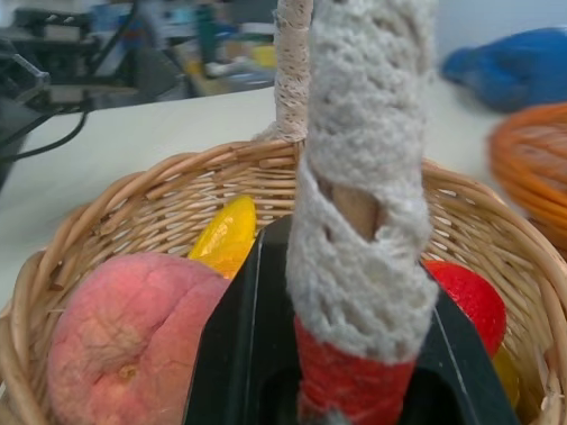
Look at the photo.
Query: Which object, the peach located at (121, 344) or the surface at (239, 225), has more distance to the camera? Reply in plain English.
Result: Of the peach located at (121, 344) and the surface at (239, 225), the one with the larger depth is the surface at (239, 225).
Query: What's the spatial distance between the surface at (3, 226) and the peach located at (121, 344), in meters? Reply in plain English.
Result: The 3D distance between the surface at (3, 226) and the peach located at (121, 344) comes to 0.329 m.
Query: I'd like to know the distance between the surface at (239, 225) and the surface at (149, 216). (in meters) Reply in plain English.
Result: Going straight from the surface at (239, 225) to the surface at (149, 216) covers 0.047 m.
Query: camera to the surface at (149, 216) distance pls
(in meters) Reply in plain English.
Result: The surface at (149, 216) is at a depth of 0.231 m.
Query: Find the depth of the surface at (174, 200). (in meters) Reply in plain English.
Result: Relative to the camera, the surface at (174, 200) sits at a depth of 0.241 m.
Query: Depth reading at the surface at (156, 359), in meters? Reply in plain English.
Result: Seen from the camera, the surface at (156, 359) lies at a depth of 0.123 m.
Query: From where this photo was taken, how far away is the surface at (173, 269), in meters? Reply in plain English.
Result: The camera sees the surface at (173, 269) at a depth of 0.140 m.
